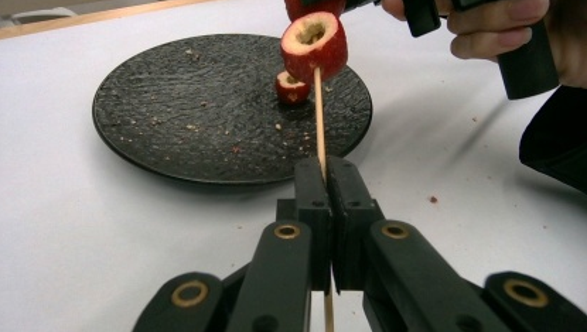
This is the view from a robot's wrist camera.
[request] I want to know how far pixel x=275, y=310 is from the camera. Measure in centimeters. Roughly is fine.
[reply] approximately 5 centimeters
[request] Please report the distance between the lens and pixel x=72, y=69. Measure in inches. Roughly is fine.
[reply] approximately 11 inches
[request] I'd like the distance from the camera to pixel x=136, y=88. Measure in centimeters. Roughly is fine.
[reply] approximately 24 centimeters
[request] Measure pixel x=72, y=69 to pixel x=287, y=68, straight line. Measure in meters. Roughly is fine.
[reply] approximately 0.25 meters
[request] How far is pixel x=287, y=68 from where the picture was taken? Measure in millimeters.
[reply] approximately 153 millimeters
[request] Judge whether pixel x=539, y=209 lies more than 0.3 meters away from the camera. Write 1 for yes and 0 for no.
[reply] 0
